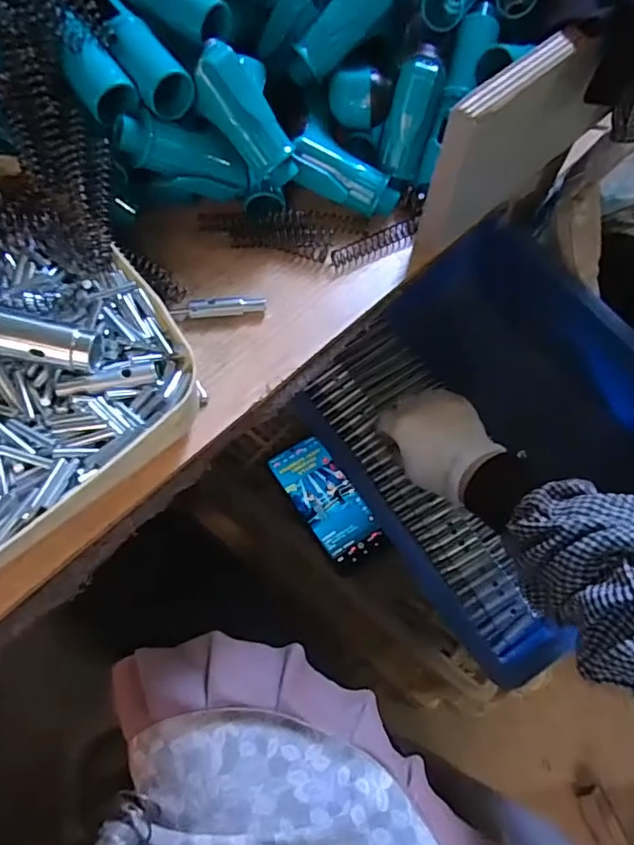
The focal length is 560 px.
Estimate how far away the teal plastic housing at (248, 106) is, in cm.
35.5
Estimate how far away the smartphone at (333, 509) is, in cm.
64.3
